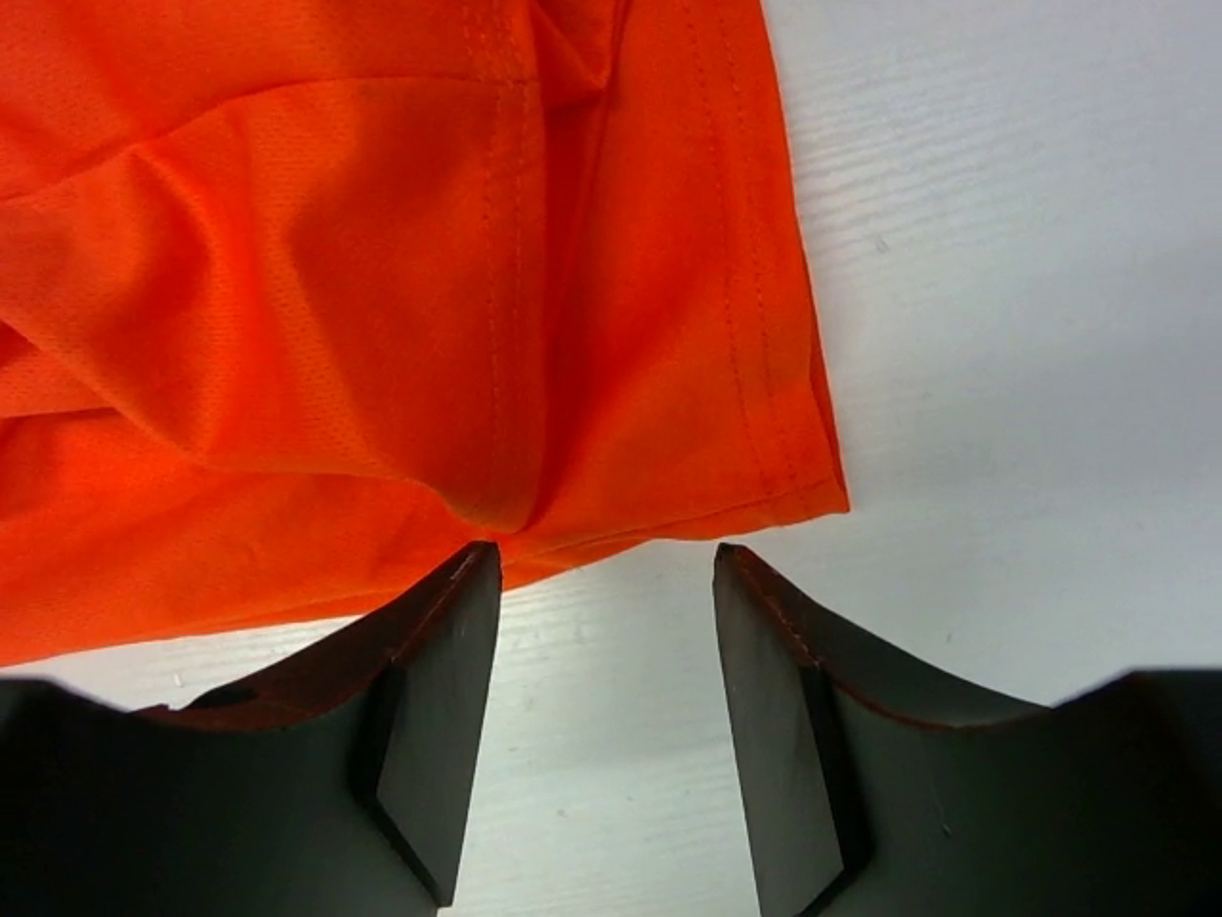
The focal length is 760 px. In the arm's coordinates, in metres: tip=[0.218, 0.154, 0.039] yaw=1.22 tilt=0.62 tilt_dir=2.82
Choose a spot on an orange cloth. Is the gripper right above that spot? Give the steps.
Orange cloth: pixel (379, 285)
Spot straight below the gripper: (608, 514)
Offset right in the image ≈ -0.038 m
Offset up in the image ≈ 0.054 m
Image right, in the arm's axes = (cos(yaw), sin(yaw)) = (cos(1.22), sin(1.22)) = (0.344, 0.939)
Image up, in the arm's axes = (-sin(yaw), cos(yaw)) = (-0.939, 0.344)
Move = offset right × image right + offset up × image up = -0.038 × (0.344, 0.939) + 0.054 × (-0.939, 0.344) = (-0.064, -0.017) m
New position = tip + move = (0.218, 0.154) + (-0.064, -0.017) = (0.154, 0.137) m
Length of the move = √((-0.064)² + (-0.017)²) = 0.066 m
Lined up (within 0.02 m)? 0.066 ≥ 0.02, so no
